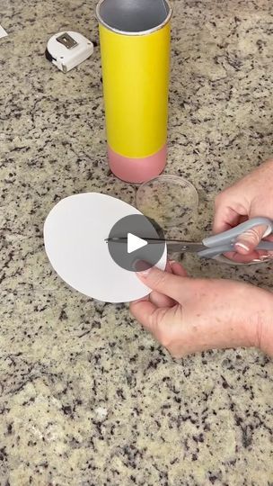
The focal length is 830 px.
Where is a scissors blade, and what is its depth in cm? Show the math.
Location: (169, 243)
Opposite edges: (106, 238), (204, 247)
Size in pixels = √((204 − 106)² + (247 − 238)²) = 98 px
Real size ≈ 11.8 cm
Depth = focal length × real size ÷ size in pixels = 830 × 11.8 ÷ 98 = 99.9 cm
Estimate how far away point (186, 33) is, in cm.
121.8
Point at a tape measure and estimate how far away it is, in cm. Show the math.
Location: (68, 49)
Opposite edges: (45, 55), (92, 45)
Size in pixels = √((92 − 45)² + (55 − 45)²) = 48 px
Real size ≈ 6.9 cm
Depth = focal length × real size ÷ size in pixels = 830 × 6.9 ÷ 48 = 119.3 cm
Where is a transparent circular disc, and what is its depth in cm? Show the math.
Location: (168, 201)
Opposite edges: (136, 195), (198, 205)
Size in pixels = √((198 − 136)² + (205 − 195)²) = 63 px
Real size ≈ 7.9 cm
Depth = focal length × real size ÷ size in pixels = 830 × 7.9 ÷ 63 = 104.1 cm
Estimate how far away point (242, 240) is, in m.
0.932
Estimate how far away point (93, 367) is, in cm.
93.9
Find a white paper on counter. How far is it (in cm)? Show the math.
Location: (91, 247)
Opposite edges: (65, 199), (120, 301)
Size in pixels = √((120 − 65)² + (301 − 199)²) = 116 px
Real size ≈ 13.9 cm
Depth = focal length × real size ÷ size in pixels = 830 × 13.9 ÷ 116 = 99.5 cm
